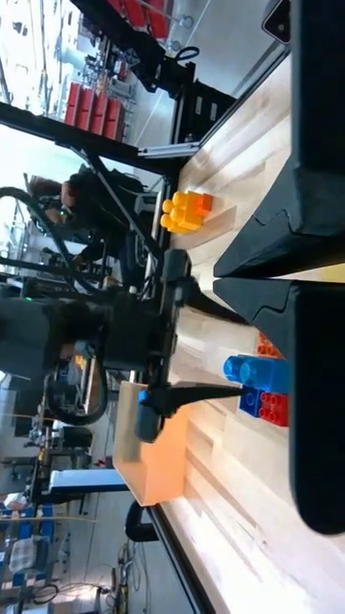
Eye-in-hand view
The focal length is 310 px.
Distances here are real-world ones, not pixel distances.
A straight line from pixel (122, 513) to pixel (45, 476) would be 1.57 meters long.
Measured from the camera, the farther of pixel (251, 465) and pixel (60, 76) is pixel (60, 76).
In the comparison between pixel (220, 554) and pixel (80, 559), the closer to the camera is pixel (220, 554).
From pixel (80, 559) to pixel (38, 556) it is 0.69 meters.
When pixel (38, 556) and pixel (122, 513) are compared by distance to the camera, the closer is pixel (122, 513).
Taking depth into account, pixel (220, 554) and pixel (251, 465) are 0.13 meters apart.
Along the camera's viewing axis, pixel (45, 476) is 4.32 meters out.
